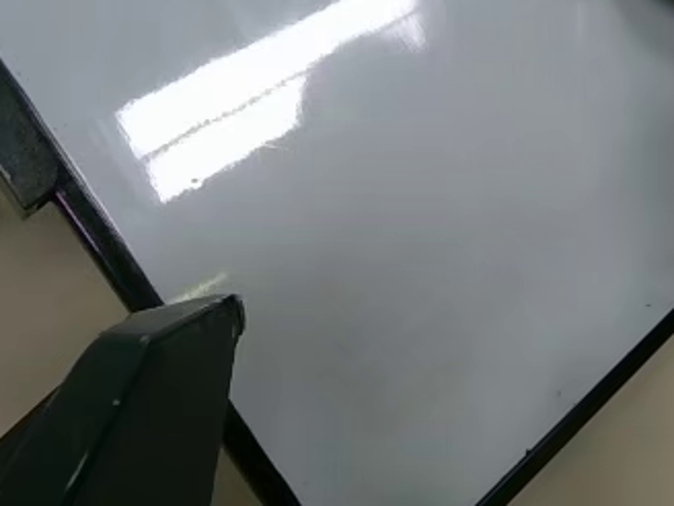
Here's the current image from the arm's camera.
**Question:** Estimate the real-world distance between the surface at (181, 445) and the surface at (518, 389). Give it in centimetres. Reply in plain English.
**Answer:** ~9.5cm

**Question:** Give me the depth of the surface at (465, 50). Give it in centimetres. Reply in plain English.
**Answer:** It's 17.2cm away.

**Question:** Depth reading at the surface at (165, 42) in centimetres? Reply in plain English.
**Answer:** Maybe 14.6cm.

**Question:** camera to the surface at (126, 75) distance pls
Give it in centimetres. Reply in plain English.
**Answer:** Somewhere near 14.2cm.

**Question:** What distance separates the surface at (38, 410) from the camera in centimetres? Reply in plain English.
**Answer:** Roughly 7.3cm.

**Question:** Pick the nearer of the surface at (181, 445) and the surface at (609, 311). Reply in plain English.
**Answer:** The surface at (181, 445), it seems.

